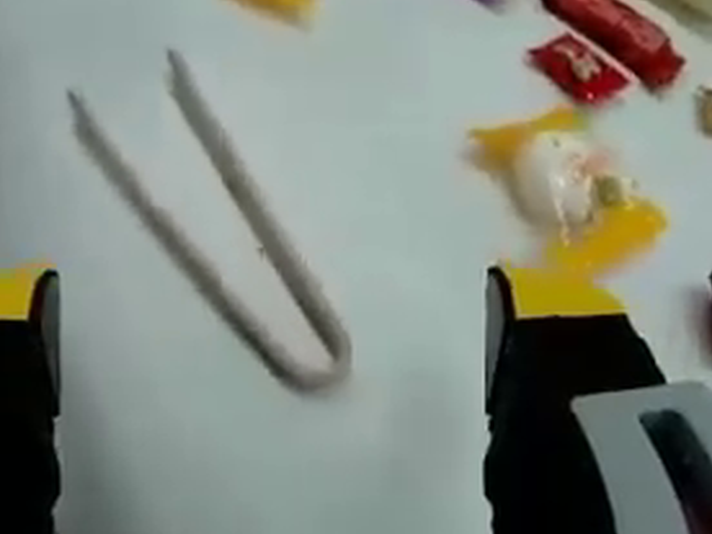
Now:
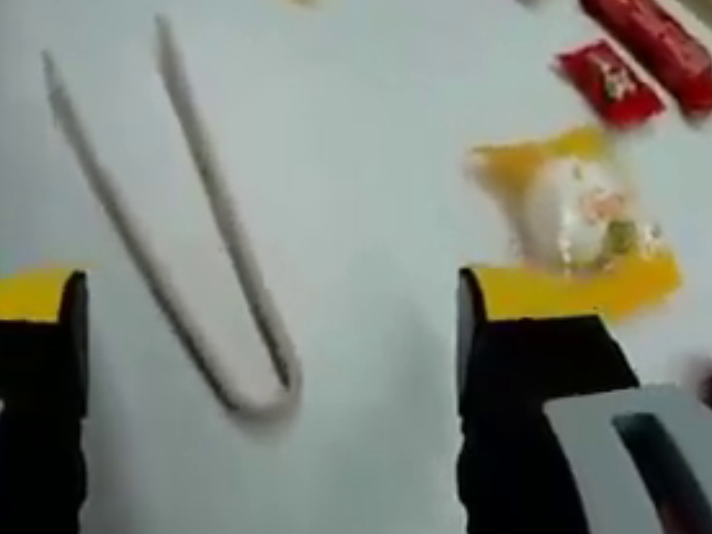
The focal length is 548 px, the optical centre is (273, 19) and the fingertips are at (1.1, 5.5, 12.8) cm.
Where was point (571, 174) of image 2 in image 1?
[551, 144]
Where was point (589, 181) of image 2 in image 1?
[567, 148]
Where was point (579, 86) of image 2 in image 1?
[549, 74]
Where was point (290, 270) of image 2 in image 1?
[321, 250]
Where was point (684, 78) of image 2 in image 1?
[644, 56]
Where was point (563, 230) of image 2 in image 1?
[555, 193]
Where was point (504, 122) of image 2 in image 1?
[486, 108]
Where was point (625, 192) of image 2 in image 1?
[602, 155]
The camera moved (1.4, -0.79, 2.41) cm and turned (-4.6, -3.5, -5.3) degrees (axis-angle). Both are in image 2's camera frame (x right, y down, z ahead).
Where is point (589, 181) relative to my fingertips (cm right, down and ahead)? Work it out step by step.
In image 1: (567, 148)
Lens distortion: too large to triangulate
Depth ≈ 14.1 cm
Right of the camera ≈ 9.6 cm
Down from the camera ≈ 4.9 cm
From the fingertips = (right, down, depth) - fingertips = (9.6, 4.9, 14.1) - (1.1, 5.5, 12.8) = (8.5, -0.6, 1.3) cm
Would the fingertips close on that exact spot? no
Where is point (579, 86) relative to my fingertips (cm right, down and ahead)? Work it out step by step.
In image 1: (549, 74)
Lens distortion: noticeable, but triangulation still works here
With the camera's turn undone = (549, 74) rotated by (4.6, 3.5, 5.3) degrees = (586, 58)
Shift in y = 58 - 86 = -28 px
Pixels from centre = 58 - 19 = 39 px
Depth = (focal length · move down - pixels from centre · move ahead) / shift = (548 · (-0.79) - 39 · 2.41) / (-28) = (-432.92 - 93.99) / (-28) = -526.91 / (-28) = 18.8 cm
Right of the camera ≈ 11.9 cm
Down from the camera ≈ 2.6 cm
From the fingertips = (right, down, depth) - fingertips = (11.9, 2.6, 18.8) - (1.1, 5.5, 12.8) = (10.8, -2.9, 6.0) cm
Would the fingertips close on that exact spot? no
